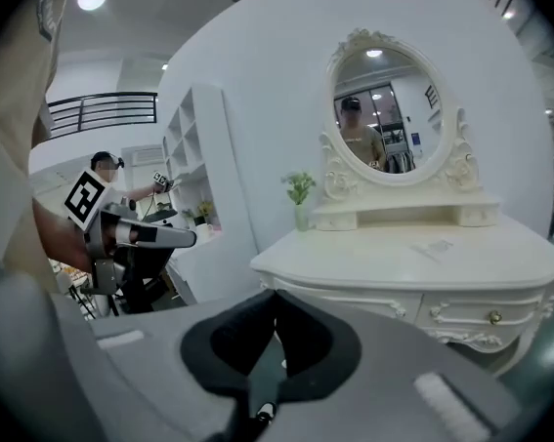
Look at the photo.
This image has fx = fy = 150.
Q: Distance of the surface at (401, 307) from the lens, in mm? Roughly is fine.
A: around 261 mm
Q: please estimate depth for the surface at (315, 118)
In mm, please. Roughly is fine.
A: around 647 mm
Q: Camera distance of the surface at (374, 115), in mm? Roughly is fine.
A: around 490 mm
